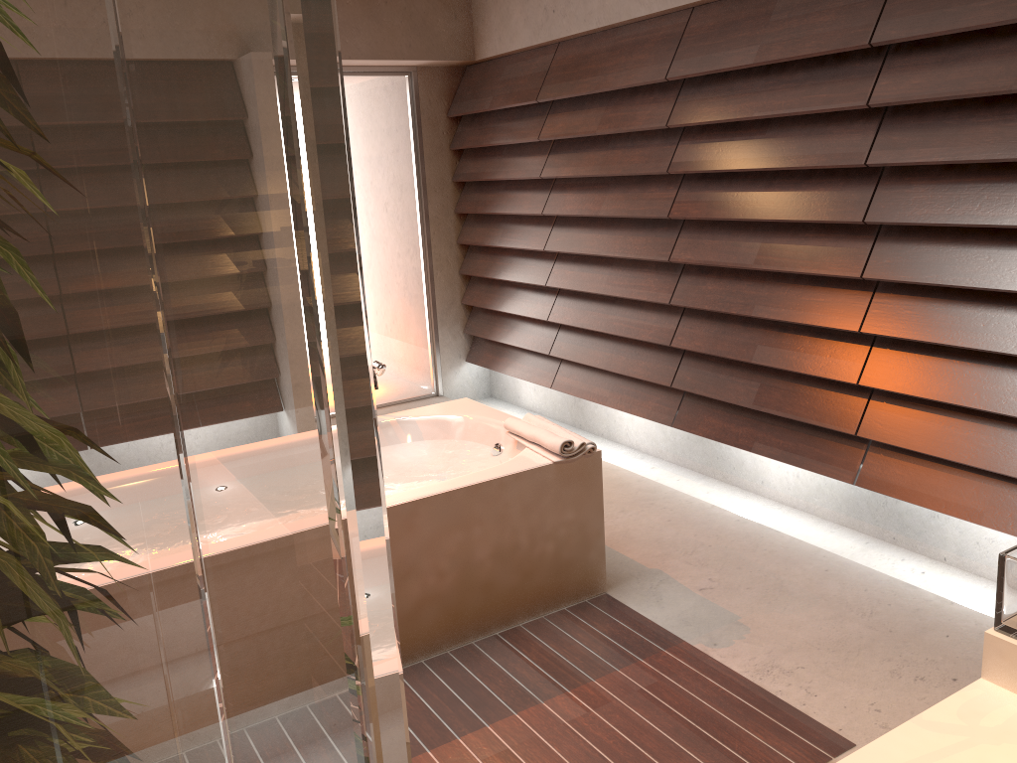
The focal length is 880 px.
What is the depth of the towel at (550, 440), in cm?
291.7
